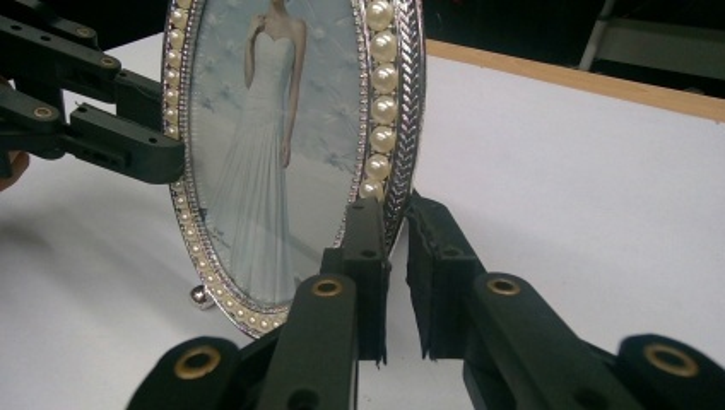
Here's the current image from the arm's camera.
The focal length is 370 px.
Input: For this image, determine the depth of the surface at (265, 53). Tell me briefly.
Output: Its depth is about 13 cm.
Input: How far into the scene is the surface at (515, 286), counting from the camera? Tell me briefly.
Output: The depth is 7 cm.
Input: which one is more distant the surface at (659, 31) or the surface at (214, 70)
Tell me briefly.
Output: Looks like the surface at (659, 31).
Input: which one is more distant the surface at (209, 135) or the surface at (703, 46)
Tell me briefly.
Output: The farther one is the surface at (703, 46).
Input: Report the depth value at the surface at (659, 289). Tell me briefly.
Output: Depth: 19 cm.
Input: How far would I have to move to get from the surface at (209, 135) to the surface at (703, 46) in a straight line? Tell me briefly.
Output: Estimated: 182 cm.
